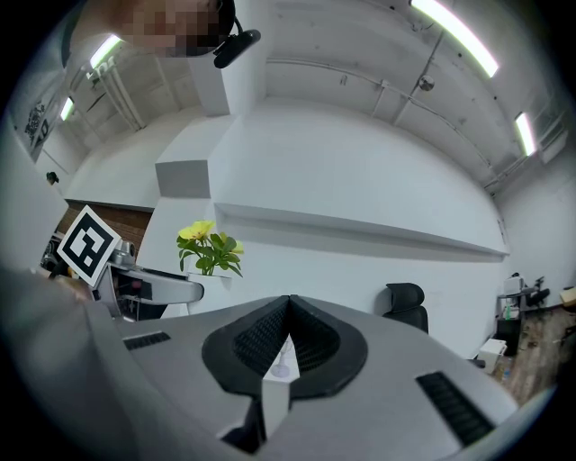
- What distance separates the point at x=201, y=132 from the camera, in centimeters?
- Around 67.2 centimeters
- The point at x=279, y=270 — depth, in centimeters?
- Around 73.0 centimeters
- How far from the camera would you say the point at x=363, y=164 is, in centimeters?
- Around 87.3 centimeters
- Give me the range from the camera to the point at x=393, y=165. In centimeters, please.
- Around 92.0 centimeters
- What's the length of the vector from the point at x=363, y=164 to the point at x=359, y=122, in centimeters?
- Around 76.5 centimeters
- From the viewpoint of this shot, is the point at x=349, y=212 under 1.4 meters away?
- Yes
